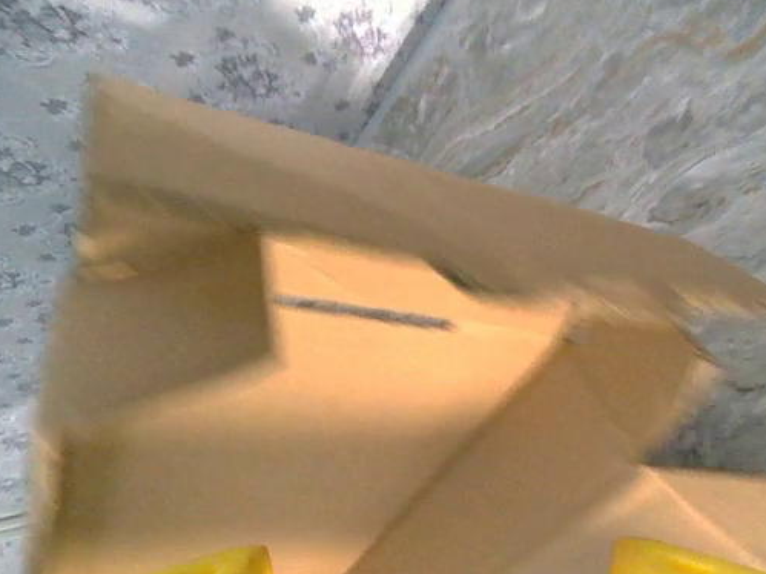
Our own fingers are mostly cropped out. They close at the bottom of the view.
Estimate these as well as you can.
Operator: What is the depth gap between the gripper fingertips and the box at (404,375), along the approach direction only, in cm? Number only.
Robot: 11.7
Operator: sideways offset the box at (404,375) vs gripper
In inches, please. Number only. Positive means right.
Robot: -0.4
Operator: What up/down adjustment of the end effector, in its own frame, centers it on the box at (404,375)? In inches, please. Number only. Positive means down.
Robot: 1.1
